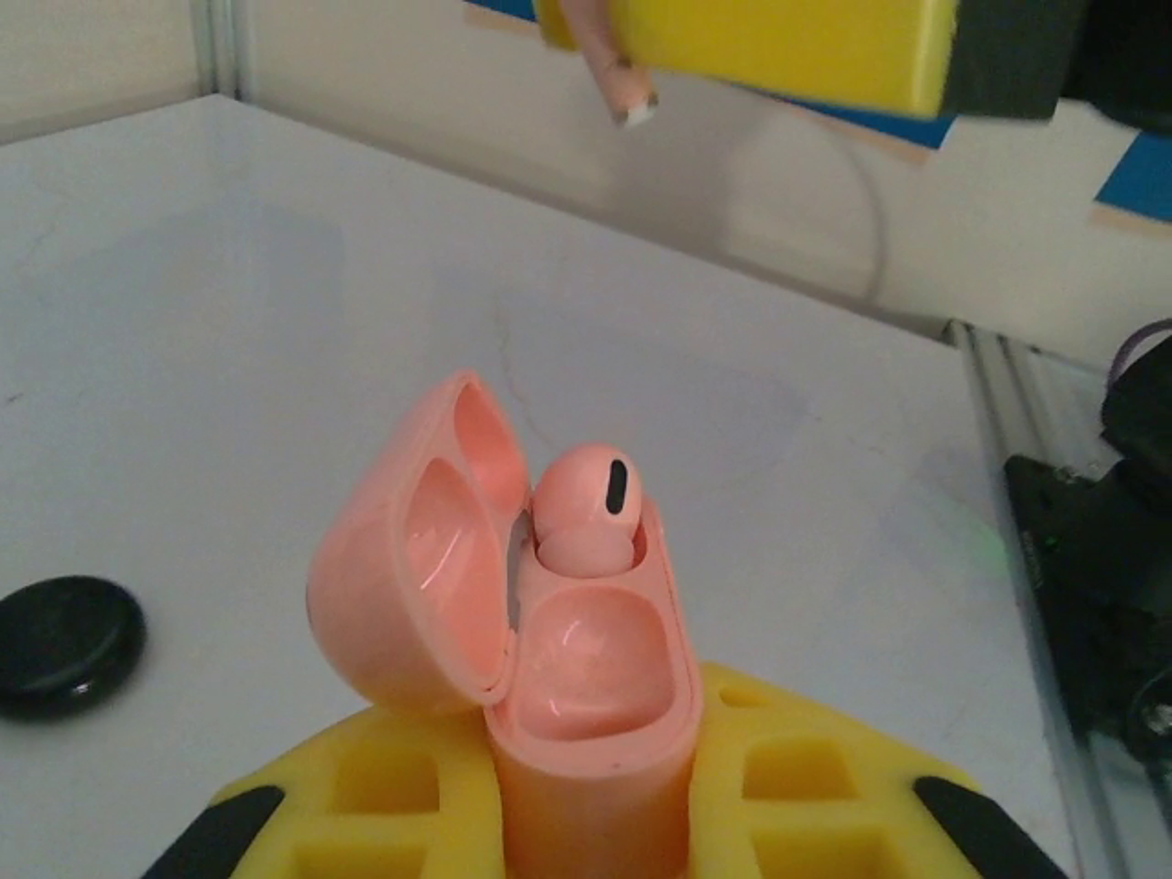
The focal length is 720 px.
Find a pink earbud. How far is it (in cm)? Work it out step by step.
Position in the image: (588, 499)
Opposite edges: (533, 511), (640, 511)
Size in the image = 640 - 533 = 107 px
Actual size ≈ 1.4 cm
Depth = focal length × actual size / size in the image = 720 × 1.4 / 107 = 9.4 cm
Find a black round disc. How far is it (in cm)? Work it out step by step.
Position in the image: (70, 630)
Opposite edges: (72, 577), (72, 713)
Size in the image = 713 - 577 = 136 px
Actual size ≈ 4.6 cm
Depth = focal length × actual size / size in the image = 720 × 4.6 / 136 = 24.4 cm
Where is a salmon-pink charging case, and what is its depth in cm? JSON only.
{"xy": [588, 694], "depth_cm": 7.1}
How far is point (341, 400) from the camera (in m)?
0.374
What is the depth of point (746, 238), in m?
0.658
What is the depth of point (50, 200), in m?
0.461
